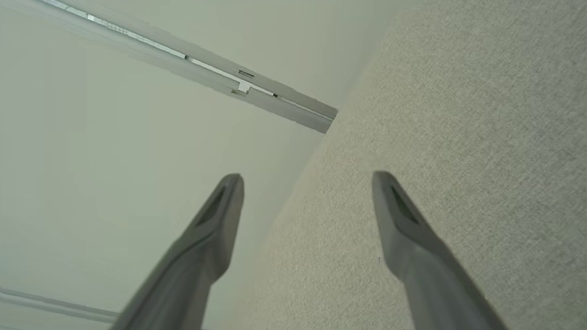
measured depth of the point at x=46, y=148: 81.6 cm
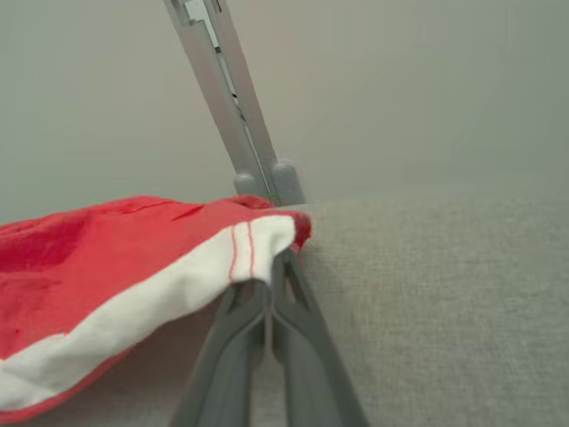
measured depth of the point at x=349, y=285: 19.6 cm
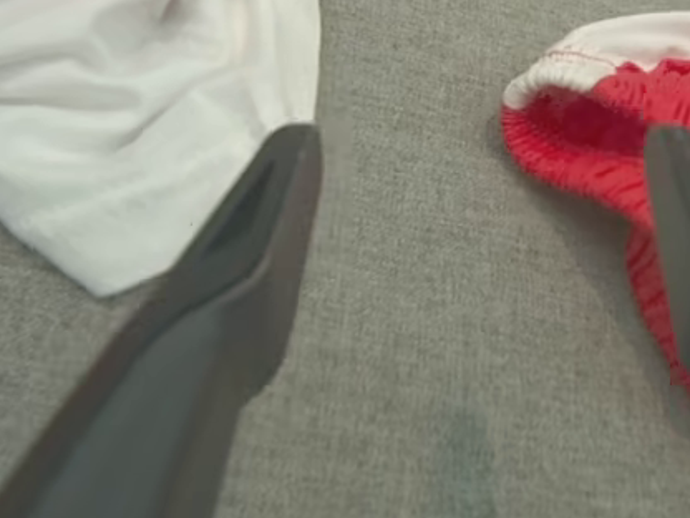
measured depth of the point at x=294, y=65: 18.0 cm
